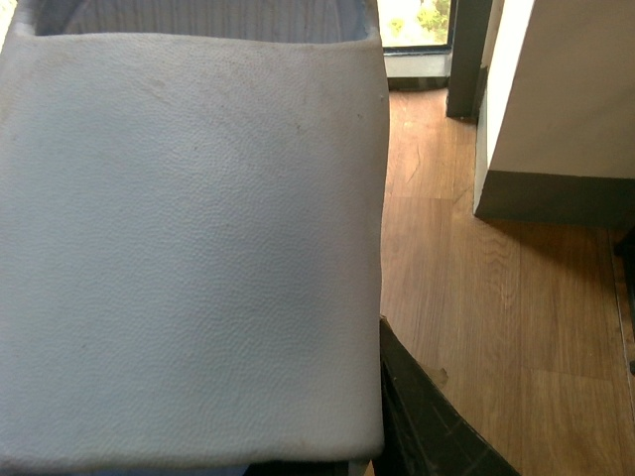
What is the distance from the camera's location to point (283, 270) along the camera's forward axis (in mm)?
63

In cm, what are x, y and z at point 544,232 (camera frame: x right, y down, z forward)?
(35.7, -1.7, 61.8)

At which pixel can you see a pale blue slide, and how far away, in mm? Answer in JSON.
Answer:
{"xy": [189, 249], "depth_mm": 61}

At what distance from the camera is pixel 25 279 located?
0.060m

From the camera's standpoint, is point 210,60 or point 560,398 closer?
point 210,60

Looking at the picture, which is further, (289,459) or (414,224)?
(414,224)

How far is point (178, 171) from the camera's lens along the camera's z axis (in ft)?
0.205

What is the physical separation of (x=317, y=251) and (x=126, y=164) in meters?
0.034

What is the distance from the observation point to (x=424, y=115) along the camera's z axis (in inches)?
31.74

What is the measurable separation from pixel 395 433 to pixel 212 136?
0.185 ft

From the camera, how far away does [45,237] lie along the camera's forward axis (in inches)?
2.42

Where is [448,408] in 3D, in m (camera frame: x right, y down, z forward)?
(0.023, 0.028, 0.068)

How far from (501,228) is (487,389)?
255 mm

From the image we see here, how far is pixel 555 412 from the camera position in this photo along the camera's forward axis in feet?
1.607

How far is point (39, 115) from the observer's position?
0.217 ft

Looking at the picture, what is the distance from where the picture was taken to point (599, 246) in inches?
23.36

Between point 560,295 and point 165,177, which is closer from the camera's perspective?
point 165,177

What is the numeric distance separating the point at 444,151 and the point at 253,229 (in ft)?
2.418
